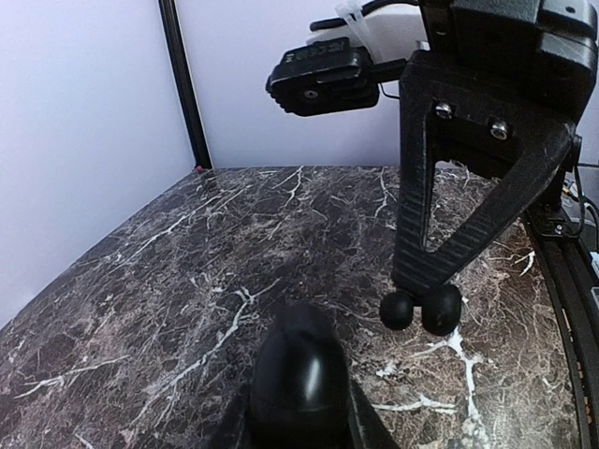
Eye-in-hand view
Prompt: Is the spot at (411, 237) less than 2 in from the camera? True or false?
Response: False.

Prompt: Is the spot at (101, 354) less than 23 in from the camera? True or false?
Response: True.

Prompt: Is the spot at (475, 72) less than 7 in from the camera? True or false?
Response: True.

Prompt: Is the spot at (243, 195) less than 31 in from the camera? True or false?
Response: True.

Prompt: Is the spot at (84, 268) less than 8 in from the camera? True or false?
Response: False.

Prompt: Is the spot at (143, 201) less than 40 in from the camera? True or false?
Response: True.

